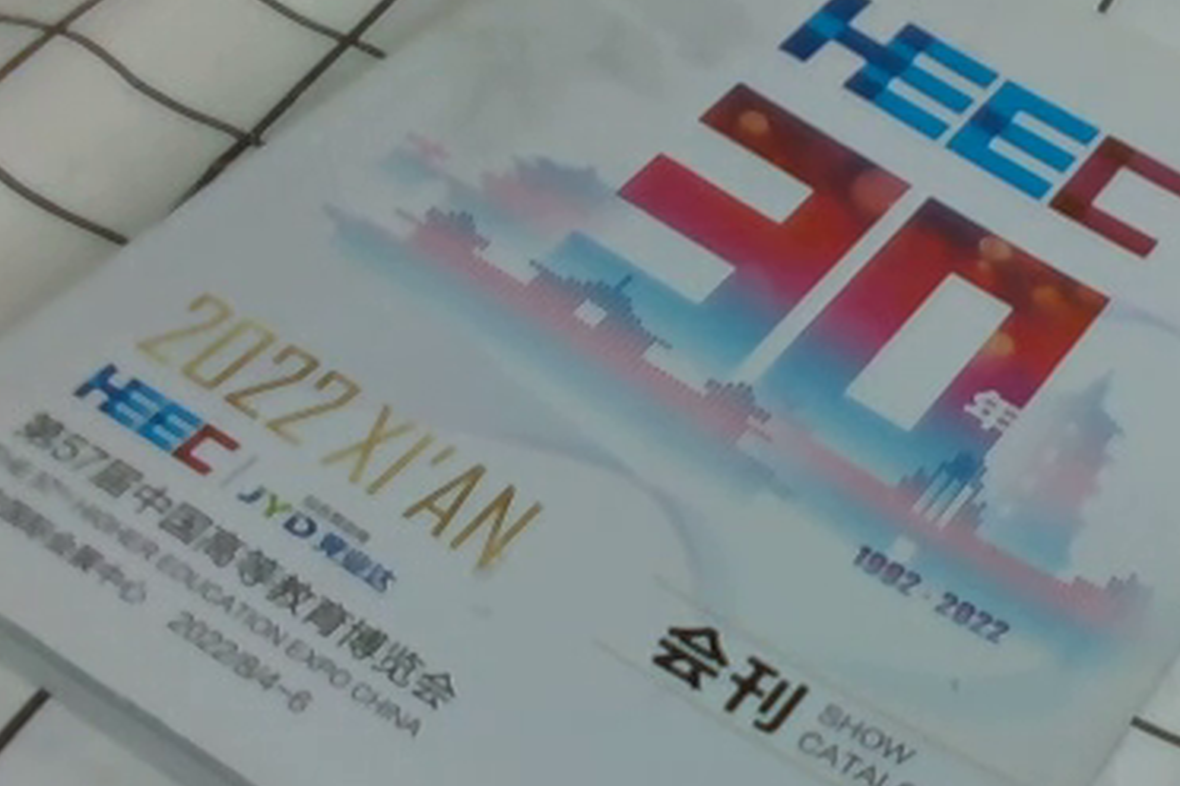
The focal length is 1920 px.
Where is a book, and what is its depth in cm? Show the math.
Pixel: (645, 480)
Edges: (287, 131), (1140, 699)
Span in the image = sqrt((1140 - 287)**2 + (699 - 131)**2) = 1025 px
Actual span ~ 21.6 cm
Depth = focal length * actual span / span in the image = 1920 * 21.6 / 1025 = 40.5 cm
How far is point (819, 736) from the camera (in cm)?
35.0
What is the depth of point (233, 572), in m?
0.348
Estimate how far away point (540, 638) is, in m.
0.353
